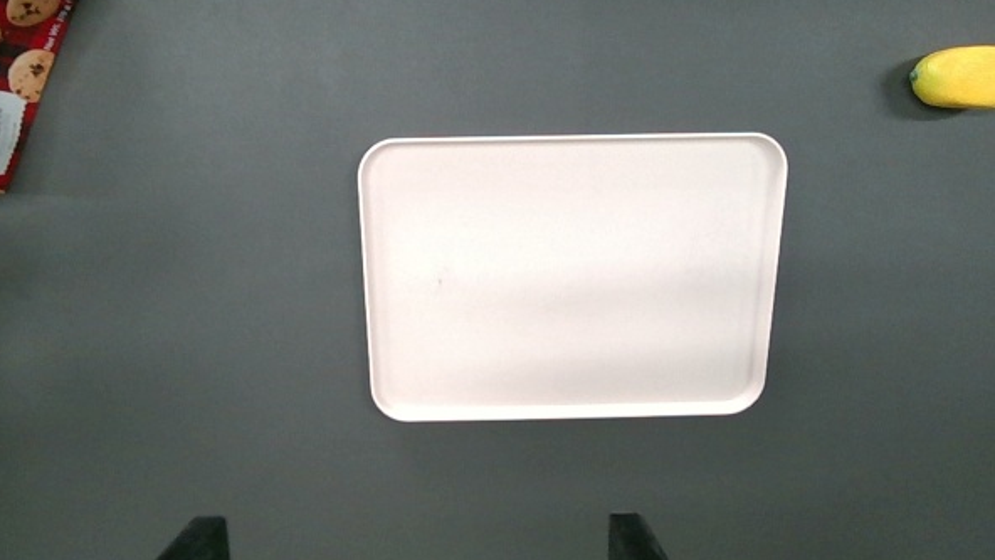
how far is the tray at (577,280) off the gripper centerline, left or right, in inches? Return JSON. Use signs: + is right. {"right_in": 4.6}
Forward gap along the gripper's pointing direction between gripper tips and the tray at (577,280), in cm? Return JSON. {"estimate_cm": 42.7}
